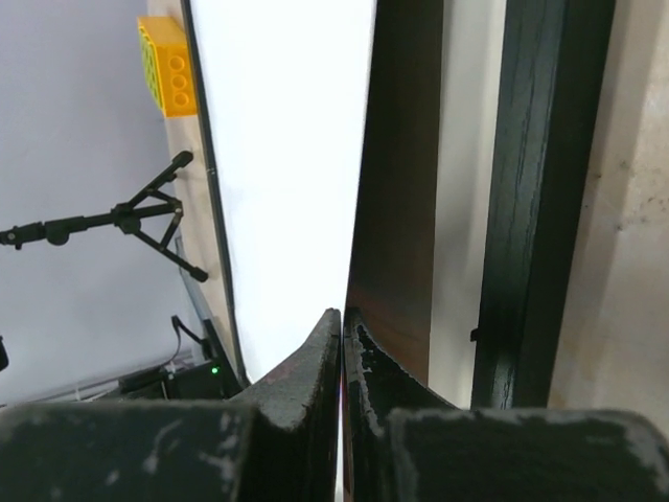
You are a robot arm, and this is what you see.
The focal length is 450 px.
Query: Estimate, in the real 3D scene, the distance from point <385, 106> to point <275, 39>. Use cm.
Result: 9.7cm
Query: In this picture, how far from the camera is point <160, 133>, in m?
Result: 0.708m
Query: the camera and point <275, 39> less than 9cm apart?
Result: no
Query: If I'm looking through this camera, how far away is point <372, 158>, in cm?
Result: 17.3cm
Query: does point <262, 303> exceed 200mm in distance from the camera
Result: yes
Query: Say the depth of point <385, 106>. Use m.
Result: 0.160m
